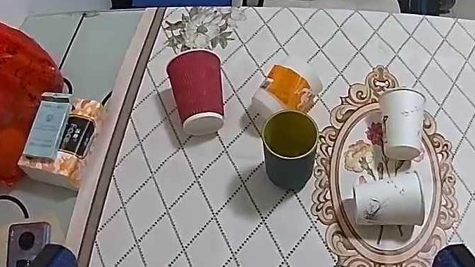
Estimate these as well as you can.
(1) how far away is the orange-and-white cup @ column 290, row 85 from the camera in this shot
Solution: 61.8cm
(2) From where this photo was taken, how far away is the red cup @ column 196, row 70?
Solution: 63.4cm
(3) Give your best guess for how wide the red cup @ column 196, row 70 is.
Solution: 7.1cm
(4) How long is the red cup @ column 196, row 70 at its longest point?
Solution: 12.8cm
